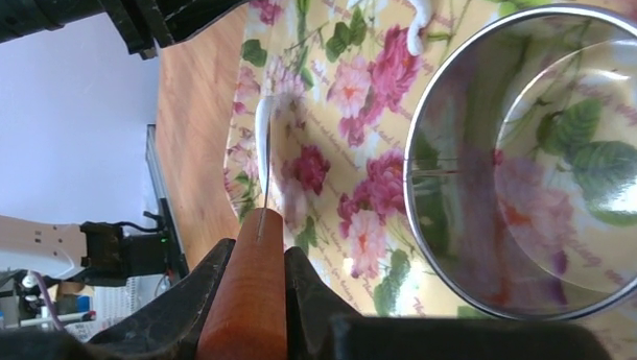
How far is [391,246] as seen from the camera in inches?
7.77

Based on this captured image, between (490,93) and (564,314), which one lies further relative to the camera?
(490,93)

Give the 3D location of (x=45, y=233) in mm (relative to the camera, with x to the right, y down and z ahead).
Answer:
(-340, 66, 526)

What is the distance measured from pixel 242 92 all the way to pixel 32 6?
0.483ft

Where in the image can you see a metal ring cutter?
(557, 163)

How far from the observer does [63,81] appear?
0.749 metres

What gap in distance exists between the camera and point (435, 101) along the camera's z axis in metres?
0.127

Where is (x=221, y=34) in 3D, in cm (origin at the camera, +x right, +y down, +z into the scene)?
(-9.2, -13.7, 42.1)

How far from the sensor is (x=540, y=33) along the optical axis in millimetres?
116

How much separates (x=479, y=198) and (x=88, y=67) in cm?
78.5

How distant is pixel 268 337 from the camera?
0.083 metres

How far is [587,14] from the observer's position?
9.3 centimetres

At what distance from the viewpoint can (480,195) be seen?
144 mm

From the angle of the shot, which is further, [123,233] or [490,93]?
[123,233]

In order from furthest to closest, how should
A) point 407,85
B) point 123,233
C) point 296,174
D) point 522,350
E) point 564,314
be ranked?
point 123,233
point 296,174
point 407,85
point 564,314
point 522,350

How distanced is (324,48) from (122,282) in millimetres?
513

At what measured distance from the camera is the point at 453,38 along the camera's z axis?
16.5 cm

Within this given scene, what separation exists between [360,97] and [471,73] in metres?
0.094
